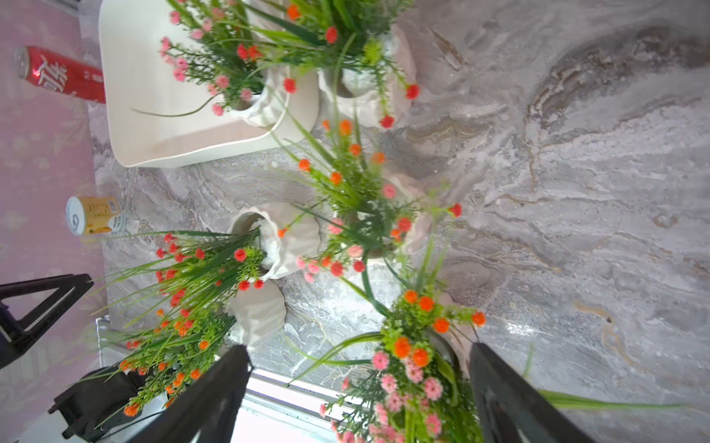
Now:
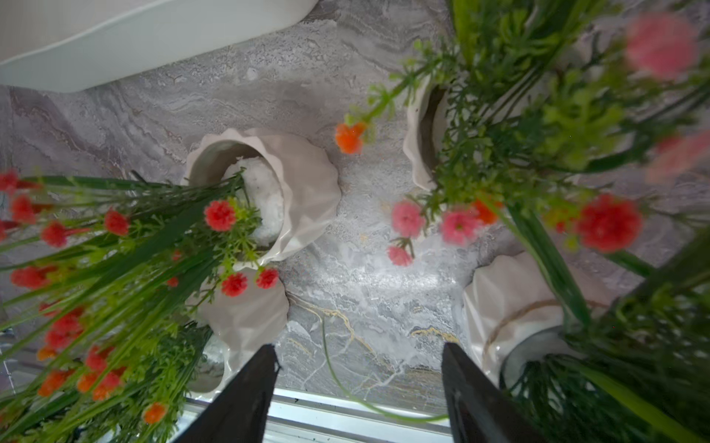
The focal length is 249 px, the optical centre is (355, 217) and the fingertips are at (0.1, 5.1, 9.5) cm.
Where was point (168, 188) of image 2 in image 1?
[220, 235]
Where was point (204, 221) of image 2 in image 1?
[233, 256]
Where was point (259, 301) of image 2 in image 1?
[264, 304]
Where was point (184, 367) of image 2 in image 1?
[218, 330]
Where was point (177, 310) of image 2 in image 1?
[218, 298]
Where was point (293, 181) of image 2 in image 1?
[282, 235]
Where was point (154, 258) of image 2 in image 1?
[212, 270]
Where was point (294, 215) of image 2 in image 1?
[282, 254]
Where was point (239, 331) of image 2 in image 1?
[250, 320]
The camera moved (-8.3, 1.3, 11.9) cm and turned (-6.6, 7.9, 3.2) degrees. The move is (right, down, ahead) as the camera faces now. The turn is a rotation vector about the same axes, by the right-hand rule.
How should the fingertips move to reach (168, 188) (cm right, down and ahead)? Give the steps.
Same point in image 1: (220, 235)
Lens distortion: small, but non-square pixels can throw off triangulation
Estimated depth: about 13.9 cm
Right of the camera = (x - centre x) * depth / focal length = (168 - 355) * 13.9 / 249 = -10.4 cm
Down from the camera = (y - centre y) * depth / focal length = (188 - 217) * 13.9 / 249 = -1.6 cm
From the fingertips = (right, down, depth) - fingertips = (-10.4, -1.6, 13.9) - (0.1, 5.1, 9.5) = (-10.5, -6.7, 4.4) cm
If I closed now, would that point be between the fingertips? no
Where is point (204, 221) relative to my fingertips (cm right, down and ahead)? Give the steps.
Same point in image 1: (233, 256)
Lens distortion: small, but non-square pixels can throw off triangulation
Estimated depth: about 13.2 cm
Right of the camera = (x - centre x) * depth / focal length = (204 - 355) * 13.2 / 249 = -8.0 cm
Down from the camera = (y - centre y) * depth / focal length = (221 - 217) * 13.2 / 249 = 0.2 cm
From the fingertips = (right, down, depth) - fingertips = (-8.0, 0.2, 13.2) - (0.1, 5.1, 9.5) = (-8.1, -4.9, 3.7) cm
If I closed now, would that point be between the fingertips? no
